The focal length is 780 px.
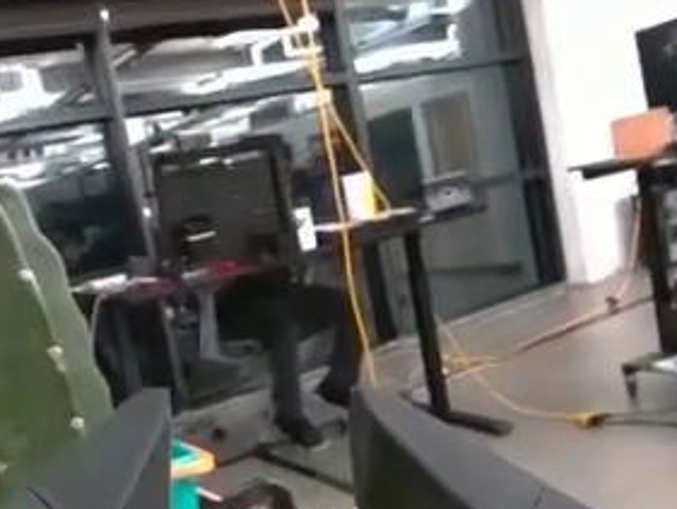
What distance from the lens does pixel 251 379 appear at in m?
3.43

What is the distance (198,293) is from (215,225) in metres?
0.24

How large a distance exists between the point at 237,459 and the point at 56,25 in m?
2.09

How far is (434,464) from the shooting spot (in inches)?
3.26

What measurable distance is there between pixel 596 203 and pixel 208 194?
122.83 inches

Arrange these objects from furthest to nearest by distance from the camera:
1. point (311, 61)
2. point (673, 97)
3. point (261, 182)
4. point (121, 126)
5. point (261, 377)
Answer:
point (311, 61), point (121, 126), point (261, 377), point (673, 97), point (261, 182)

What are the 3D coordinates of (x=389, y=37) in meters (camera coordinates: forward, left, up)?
(4.622, -0.260, 1.228)

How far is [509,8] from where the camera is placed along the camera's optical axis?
16.606ft

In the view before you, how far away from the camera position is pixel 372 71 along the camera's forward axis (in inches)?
179.05

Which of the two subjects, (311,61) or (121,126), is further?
(311,61)

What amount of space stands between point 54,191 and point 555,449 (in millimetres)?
2420

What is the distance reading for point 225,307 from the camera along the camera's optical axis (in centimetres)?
314.6

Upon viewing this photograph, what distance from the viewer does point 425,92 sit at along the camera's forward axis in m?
4.78

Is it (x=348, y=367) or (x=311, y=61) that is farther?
(x=311, y=61)

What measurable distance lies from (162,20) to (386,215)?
151.5 cm

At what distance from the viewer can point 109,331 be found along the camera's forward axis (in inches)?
117.59

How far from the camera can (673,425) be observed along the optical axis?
316.8 centimetres

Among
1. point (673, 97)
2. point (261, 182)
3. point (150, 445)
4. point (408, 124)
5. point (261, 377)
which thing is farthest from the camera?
point (408, 124)

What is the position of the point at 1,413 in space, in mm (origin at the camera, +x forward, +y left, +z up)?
(301, 138, -65)

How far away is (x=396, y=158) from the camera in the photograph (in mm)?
4656

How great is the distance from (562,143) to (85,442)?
5.12 meters

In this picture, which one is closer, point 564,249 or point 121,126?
point 121,126

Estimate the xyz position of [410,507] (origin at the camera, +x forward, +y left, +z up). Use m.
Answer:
(0.086, -0.007, -0.027)
